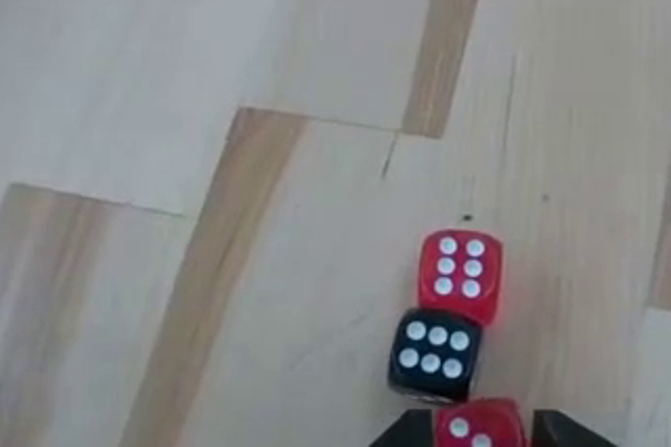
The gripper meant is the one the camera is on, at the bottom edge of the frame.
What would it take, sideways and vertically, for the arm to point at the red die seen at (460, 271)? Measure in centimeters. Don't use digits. Left zero centimetres / up two centimetres
